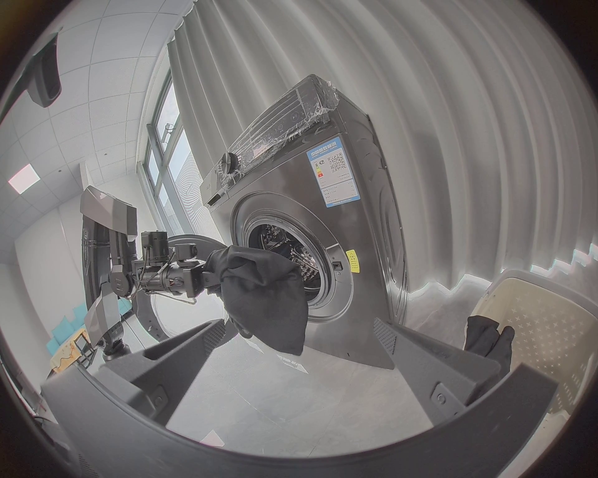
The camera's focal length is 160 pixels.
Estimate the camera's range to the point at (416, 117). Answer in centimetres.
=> 41.7 centimetres
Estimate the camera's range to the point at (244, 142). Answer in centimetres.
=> 33.8 centimetres
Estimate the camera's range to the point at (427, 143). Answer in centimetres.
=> 43.5 centimetres
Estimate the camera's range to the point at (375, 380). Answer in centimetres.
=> 41.3 centimetres
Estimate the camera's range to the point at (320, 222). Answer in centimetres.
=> 32.7 centimetres
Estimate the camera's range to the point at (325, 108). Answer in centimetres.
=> 20.9 centimetres
